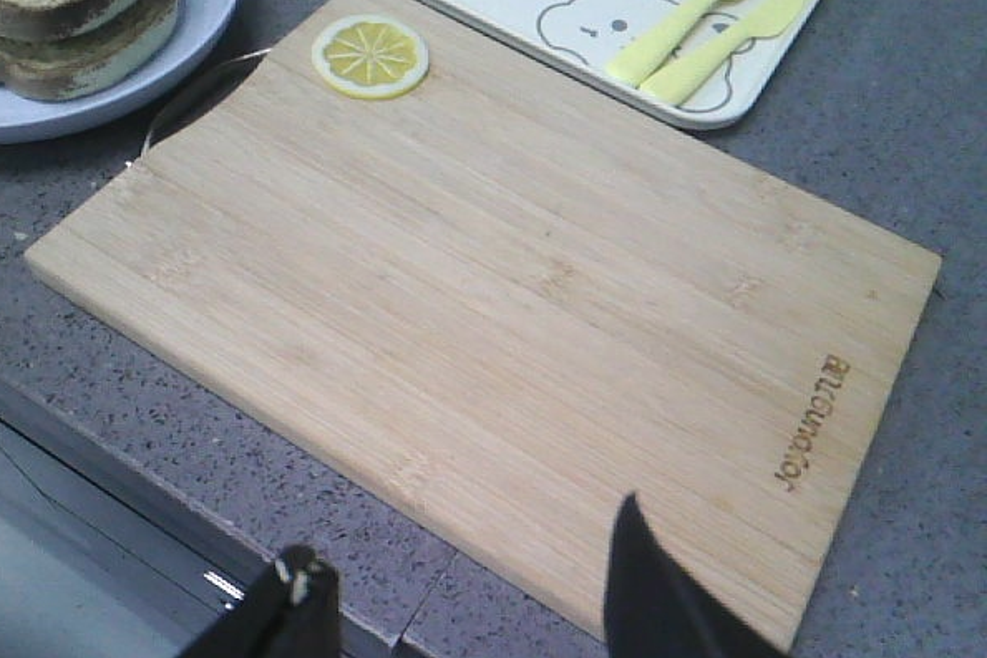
Prompt: Tell me the horizontal and vertical moves to align the end effector with the lemon @ (x=369, y=55).
Response: 4.6 centimeters left, then 7.7 centimeters up.

Prompt: How far forward must the end effector still travel before its fingertips come level with the lemon @ (x=369, y=55)?
Response: 33.9 centimeters.

